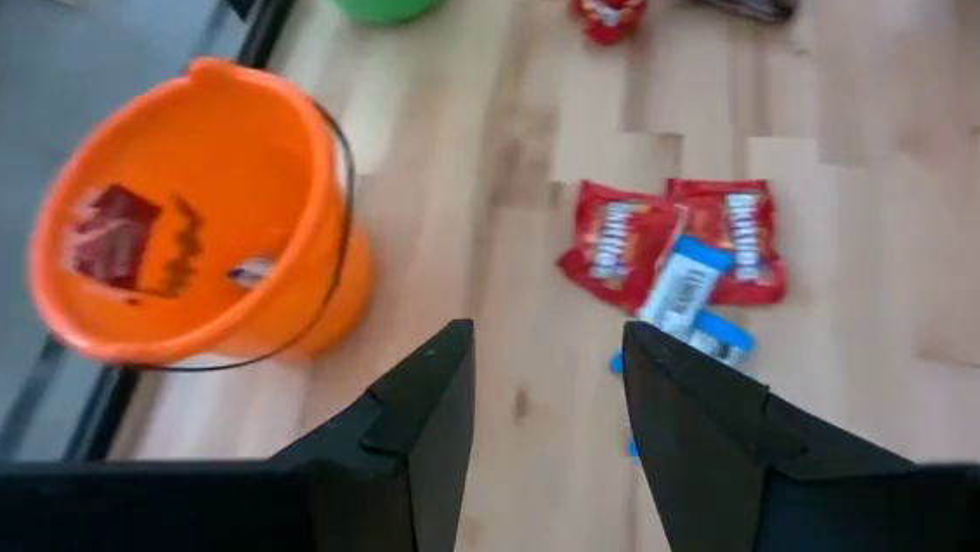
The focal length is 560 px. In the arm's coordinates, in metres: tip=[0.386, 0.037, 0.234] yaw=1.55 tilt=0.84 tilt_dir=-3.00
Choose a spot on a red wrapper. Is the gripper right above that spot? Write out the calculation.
Red wrapper: at (110, 238)
Spot straight below the gripper: (597, 469)
Offset right in the image ≈ -0.268 m
Offset up in the image ≈ 0.120 m
Image right, in the arm's axes = (cos(yaw), sin(yaw)) = (cos(1.55), sin(1.55)) = (0.021, 1.000)
Image up, in the arm's axes = (-sin(yaw), cos(yaw)) = (-1.000, 0.021)
Move = offset right · image right + offset up · image up = -0.268 · (0.021, 1.000) + 0.120 · (-1.000, 0.021) = (-0.126, -0.265) m
Goal = tip + move = (0.386, 0.037) + (-0.126, -0.265) = (0.260, -0.228) m
Length of the move = √((-0.126)² + (-0.265)²) = 0.293 m
Lined up (within 0.02 m)? 0.293 ≥ 0.02, so no
